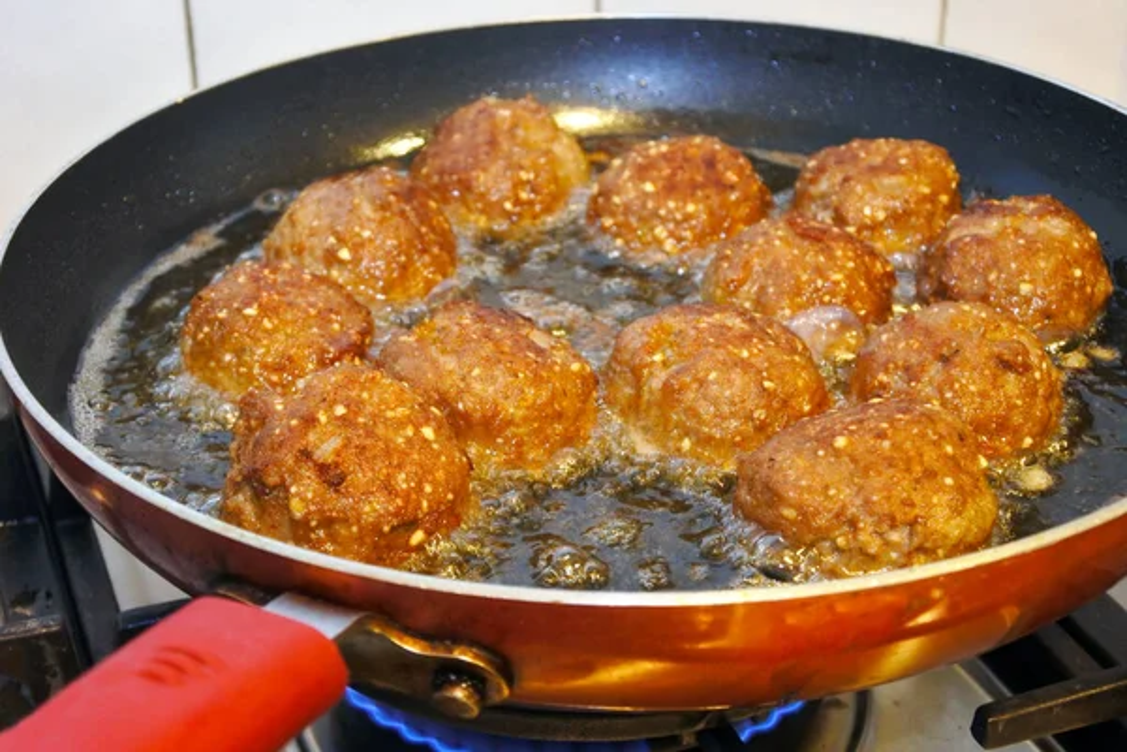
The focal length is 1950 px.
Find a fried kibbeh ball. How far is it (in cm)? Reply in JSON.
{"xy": [346, 467], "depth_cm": 40.3}
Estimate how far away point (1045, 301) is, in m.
0.491
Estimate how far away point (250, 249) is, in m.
0.543
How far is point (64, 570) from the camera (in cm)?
45.4
